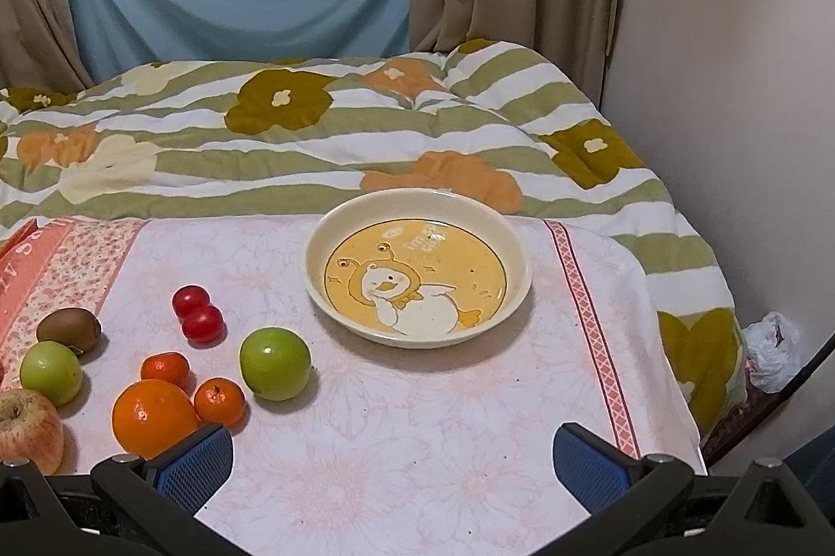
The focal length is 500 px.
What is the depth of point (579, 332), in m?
0.408
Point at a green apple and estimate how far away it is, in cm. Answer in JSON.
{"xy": [274, 357], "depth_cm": 33.6}
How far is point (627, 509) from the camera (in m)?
0.070
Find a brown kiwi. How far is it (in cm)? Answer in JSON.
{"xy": [72, 327], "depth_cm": 36.1}
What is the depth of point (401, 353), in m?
0.394
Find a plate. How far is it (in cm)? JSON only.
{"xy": [416, 269], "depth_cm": 45.2}
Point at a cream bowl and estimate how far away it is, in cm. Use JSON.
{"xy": [432, 205], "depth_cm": 49.2}
